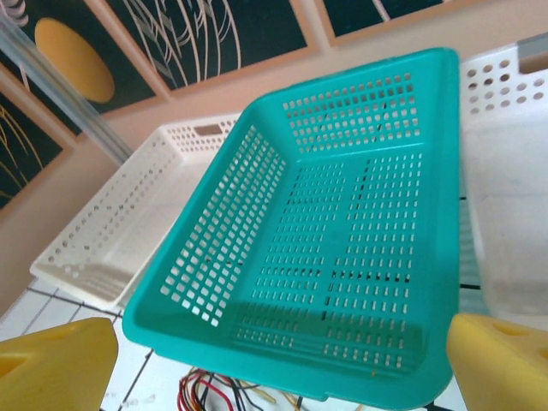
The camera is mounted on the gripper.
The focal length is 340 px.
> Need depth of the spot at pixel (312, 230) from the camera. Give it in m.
about 0.401 metres
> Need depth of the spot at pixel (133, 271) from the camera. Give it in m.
about 0.517 metres
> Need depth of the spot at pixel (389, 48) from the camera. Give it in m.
about 0.459 metres
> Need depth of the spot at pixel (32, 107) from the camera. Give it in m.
about 0.722 metres
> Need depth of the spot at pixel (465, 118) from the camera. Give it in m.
about 0.387 metres
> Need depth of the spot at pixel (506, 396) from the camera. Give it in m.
about 0.071 metres
